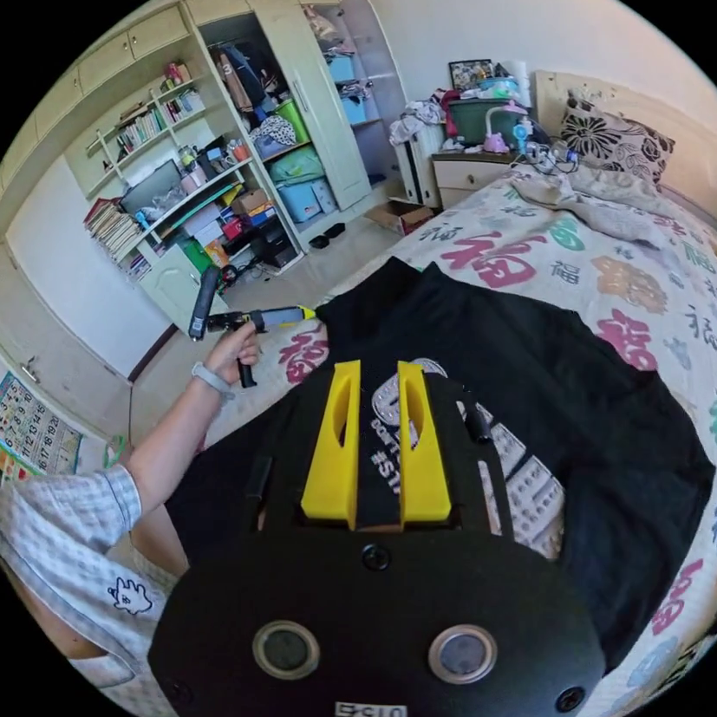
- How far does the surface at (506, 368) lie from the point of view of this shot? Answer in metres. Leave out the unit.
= 0.315
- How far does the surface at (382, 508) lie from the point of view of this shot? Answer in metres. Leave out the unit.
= 0.262
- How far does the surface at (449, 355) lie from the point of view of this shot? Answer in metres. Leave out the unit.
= 0.363
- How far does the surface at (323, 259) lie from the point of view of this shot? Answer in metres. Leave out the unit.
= 1.934
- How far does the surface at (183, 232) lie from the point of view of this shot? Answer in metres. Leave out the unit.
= 1.690
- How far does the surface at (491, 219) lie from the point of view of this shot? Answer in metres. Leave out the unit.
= 0.615
